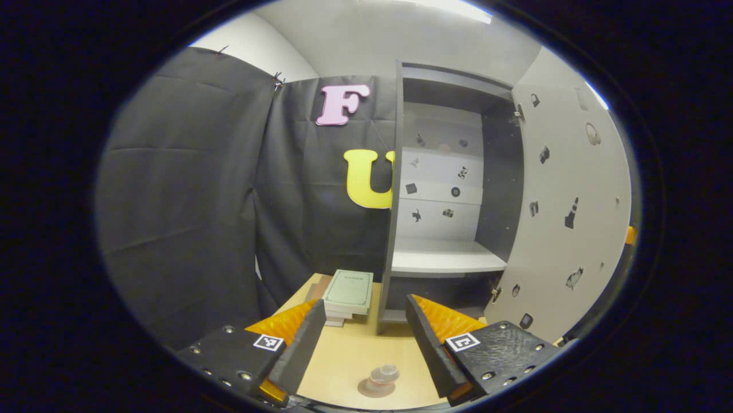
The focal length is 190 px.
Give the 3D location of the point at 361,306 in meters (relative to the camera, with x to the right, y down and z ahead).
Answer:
(-0.016, 0.381, 0.556)

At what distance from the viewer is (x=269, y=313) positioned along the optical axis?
90.3 centimetres

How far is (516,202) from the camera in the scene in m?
0.40

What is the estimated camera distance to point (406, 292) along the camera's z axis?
621mm

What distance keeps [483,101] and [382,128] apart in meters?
0.55

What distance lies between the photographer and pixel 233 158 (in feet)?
2.39

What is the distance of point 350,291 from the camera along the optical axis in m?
0.65

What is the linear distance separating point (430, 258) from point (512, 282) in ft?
0.89

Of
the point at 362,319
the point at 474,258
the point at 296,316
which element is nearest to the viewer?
the point at 296,316

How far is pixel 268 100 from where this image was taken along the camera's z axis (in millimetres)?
870

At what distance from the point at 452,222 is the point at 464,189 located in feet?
0.53

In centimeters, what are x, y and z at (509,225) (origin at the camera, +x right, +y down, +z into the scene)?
(44.1, 5.6, 43.2)

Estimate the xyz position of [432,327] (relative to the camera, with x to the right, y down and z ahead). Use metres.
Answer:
(0.043, 0.087, 0.090)

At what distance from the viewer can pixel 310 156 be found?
900mm

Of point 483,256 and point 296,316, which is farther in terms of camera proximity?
point 483,256

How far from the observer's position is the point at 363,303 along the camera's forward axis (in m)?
0.57

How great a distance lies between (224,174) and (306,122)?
0.56m

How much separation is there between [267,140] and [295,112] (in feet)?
0.85

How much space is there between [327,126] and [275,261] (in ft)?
3.02

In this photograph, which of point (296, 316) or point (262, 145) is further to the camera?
point (262, 145)

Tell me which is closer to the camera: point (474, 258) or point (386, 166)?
point (474, 258)

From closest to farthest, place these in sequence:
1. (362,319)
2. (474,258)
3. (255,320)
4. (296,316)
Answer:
(296,316) < (474,258) < (362,319) < (255,320)

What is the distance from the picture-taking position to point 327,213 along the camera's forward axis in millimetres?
912
